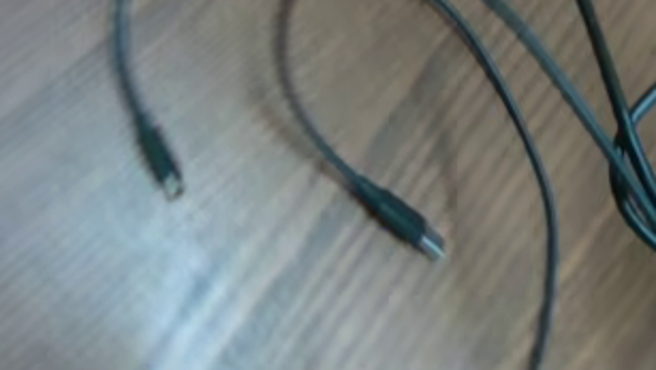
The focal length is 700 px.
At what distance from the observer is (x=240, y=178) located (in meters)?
0.30

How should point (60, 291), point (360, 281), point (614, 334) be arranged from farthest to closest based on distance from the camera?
point (614, 334)
point (360, 281)
point (60, 291)

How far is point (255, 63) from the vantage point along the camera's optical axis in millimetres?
315

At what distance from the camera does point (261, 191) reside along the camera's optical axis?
301mm

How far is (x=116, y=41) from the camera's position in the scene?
302 millimetres

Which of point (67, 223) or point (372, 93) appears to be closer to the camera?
point (67, 223)

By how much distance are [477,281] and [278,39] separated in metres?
0.14

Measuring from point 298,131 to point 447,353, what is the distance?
0.12 metres

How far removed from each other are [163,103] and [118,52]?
0.088ft

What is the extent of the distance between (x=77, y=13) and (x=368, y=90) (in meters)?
0.12

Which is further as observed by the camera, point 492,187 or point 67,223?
point 492,187

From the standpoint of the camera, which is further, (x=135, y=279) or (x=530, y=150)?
(x=530, y=150)

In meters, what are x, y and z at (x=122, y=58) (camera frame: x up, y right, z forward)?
(0.051, -0.080, 0.301)

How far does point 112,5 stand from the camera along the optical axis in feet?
1.00

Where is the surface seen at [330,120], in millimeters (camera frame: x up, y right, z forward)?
(28, 2, 316)

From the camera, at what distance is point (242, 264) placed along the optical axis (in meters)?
0.29

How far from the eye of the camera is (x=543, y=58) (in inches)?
13.37

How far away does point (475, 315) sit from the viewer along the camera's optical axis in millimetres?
309

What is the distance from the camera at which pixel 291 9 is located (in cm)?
32.6

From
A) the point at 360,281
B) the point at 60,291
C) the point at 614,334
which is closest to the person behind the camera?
the point at 60,291

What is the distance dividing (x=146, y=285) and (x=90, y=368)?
0.114ft

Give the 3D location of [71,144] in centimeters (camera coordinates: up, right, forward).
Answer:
(1.5, -9.6, 28.8)

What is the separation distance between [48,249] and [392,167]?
14.0 centimetres
